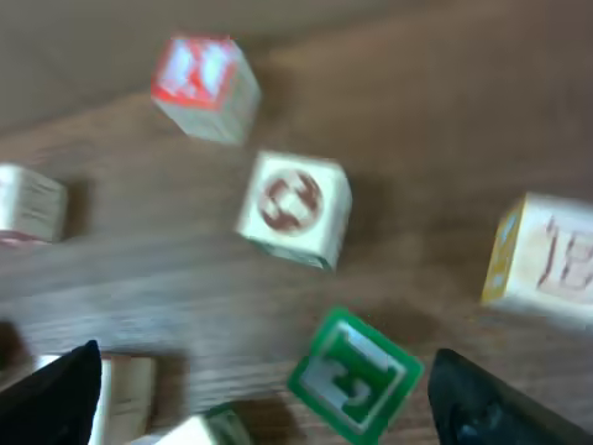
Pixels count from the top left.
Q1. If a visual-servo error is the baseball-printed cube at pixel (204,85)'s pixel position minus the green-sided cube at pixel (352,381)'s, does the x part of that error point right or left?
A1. left

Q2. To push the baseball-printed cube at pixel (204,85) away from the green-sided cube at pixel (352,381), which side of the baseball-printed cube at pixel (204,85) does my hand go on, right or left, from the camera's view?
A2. right

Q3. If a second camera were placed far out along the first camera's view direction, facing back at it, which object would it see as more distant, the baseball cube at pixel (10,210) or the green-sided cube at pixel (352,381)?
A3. the green-sided cube

